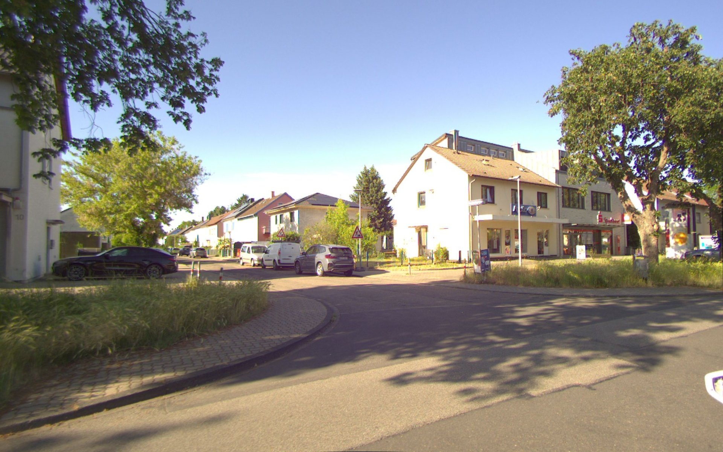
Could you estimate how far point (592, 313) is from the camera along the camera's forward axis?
770cm

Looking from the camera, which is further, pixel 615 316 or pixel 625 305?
pixel 625 305

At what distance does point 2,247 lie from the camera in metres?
13.2

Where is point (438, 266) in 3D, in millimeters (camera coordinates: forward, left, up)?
(21154, -4248, -2059)

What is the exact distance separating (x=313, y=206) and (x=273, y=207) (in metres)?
6.55

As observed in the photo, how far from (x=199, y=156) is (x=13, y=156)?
2546cm

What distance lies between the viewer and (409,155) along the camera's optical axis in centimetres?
3499

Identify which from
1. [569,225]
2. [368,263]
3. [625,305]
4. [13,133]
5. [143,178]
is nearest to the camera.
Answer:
[625,305]

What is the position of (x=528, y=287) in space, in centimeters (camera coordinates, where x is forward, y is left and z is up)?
(1217, -540, -186)

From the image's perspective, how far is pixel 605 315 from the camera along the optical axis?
7554mm

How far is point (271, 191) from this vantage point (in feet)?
199

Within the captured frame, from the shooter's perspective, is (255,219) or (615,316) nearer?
(615,316)

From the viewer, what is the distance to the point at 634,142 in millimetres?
17338

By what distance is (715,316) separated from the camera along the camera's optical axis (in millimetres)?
7366

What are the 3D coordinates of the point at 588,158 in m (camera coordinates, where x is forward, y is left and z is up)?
(14.50, -8.75, 2.63)

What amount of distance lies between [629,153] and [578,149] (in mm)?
2168

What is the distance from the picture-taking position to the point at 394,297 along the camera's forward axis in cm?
1037

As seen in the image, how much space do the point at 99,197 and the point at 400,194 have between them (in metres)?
25.6

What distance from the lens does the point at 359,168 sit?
214 ft

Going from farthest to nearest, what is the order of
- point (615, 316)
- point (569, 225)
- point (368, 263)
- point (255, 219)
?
1. point (255, 219)
2. point (569, 225)
3. point (368, 263)
4. point (615, 316)

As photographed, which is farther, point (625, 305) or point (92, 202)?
point (92, 202)

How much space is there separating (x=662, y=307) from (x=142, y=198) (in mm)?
35412

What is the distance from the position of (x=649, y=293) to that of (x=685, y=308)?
277cm
